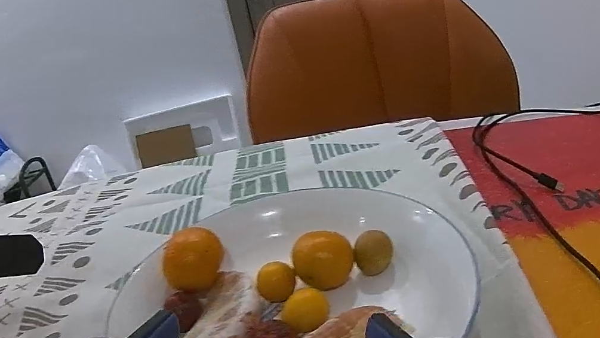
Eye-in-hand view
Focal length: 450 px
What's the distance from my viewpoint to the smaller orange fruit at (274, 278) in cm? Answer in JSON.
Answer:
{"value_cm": 26.8}
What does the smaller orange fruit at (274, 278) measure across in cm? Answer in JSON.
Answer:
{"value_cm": 2.4}
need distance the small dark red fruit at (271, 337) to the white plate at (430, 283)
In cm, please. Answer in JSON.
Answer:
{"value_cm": 9.3}
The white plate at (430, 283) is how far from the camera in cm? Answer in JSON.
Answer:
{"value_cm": 23.6}
